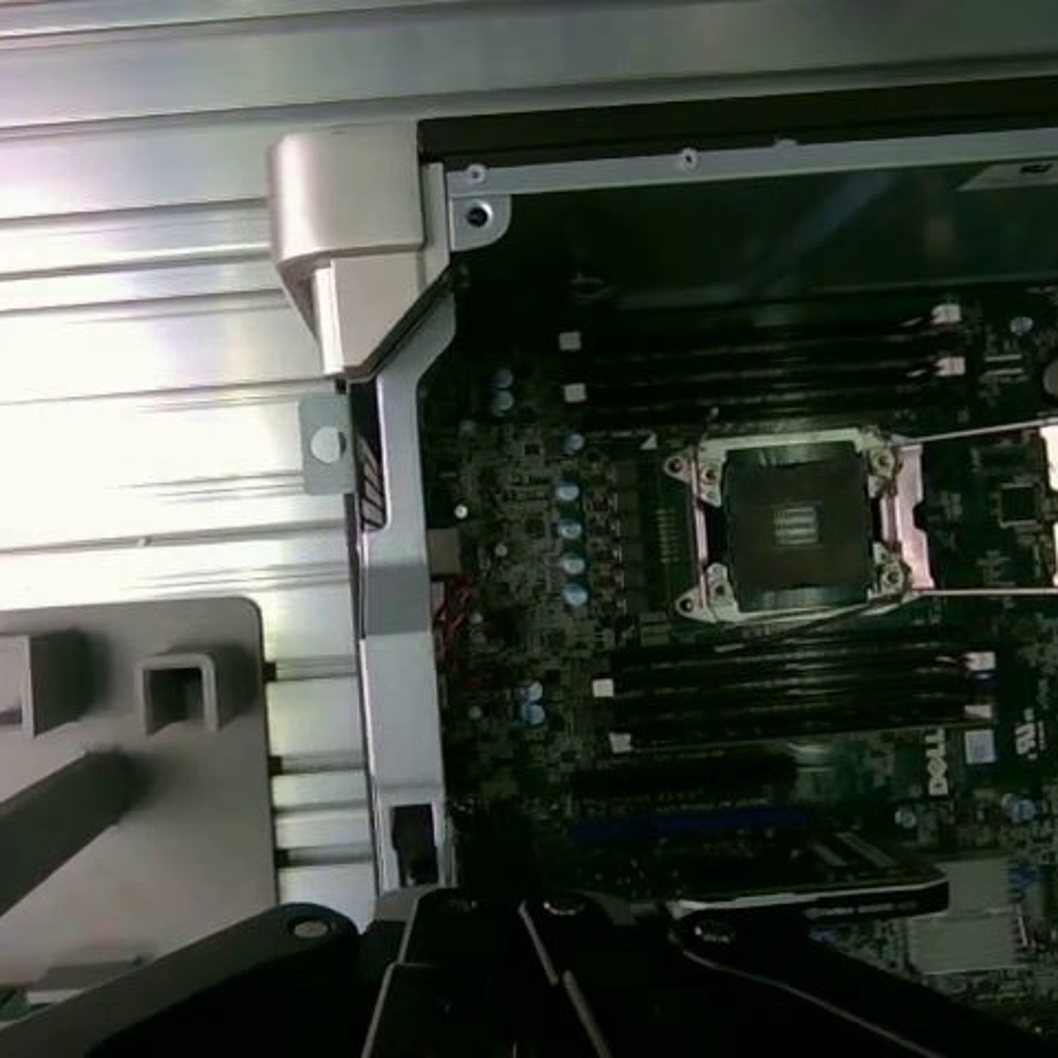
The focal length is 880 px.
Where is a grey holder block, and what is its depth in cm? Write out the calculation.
Location: (47, 704)
Edges: (15, 635), (20, 729)
Size in pixels = √((20 − 15)² + (729 − 635)²) = 94 px
Real size ≈ 3.6 cm
Depth = focal length × real size / size in pixels = 880 × 3.6 / 94 = 33.7 cm
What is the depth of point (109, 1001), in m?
0.090
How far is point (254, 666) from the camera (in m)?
0.365
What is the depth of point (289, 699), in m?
0.368
